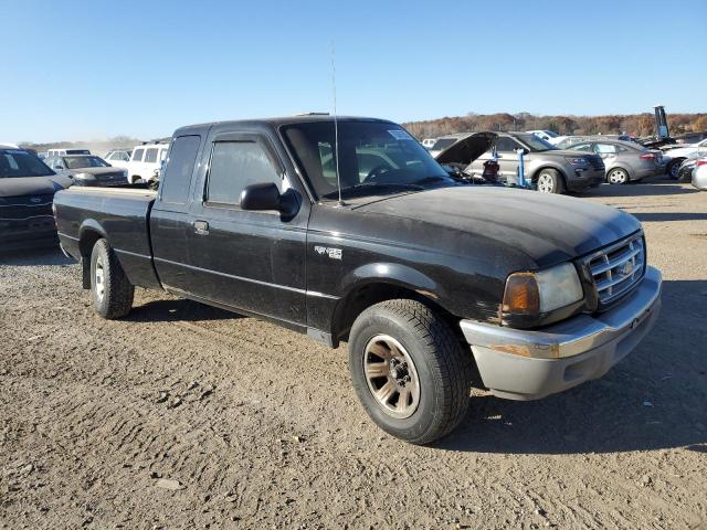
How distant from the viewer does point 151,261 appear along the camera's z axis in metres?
5.05

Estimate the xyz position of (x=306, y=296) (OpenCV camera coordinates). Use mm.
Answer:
(-315, 211, 3711)

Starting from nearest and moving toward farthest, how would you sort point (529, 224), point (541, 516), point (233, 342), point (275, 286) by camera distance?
point (541, 516) < point (529, 224) < point (275, 286) < point (233, 342)

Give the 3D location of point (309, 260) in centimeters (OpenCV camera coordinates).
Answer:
(-29, -3, 362)

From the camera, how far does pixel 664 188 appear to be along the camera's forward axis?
17.1 m

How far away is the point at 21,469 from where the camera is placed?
10.3 ft

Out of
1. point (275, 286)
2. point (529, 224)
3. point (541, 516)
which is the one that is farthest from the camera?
point (275, 286)

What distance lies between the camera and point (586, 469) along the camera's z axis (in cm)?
298

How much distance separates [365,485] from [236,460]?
0.77m

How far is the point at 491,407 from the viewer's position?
145 inches

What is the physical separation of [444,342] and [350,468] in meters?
0.87

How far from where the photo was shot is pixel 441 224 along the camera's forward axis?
312 cm

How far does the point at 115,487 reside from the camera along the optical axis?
9.66 ft

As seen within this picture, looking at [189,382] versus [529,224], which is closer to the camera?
[529,224]

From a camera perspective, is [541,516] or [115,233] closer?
[541,516]

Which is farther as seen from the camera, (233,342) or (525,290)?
(233,342)

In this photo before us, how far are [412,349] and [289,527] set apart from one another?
110cm

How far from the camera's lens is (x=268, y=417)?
12.0ft

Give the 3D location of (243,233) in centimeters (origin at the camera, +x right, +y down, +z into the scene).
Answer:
(-80, -23, 405)

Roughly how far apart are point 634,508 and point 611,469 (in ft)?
1.06

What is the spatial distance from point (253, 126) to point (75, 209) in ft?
9.83

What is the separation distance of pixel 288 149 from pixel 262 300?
3.65ft

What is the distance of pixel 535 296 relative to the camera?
109 inches
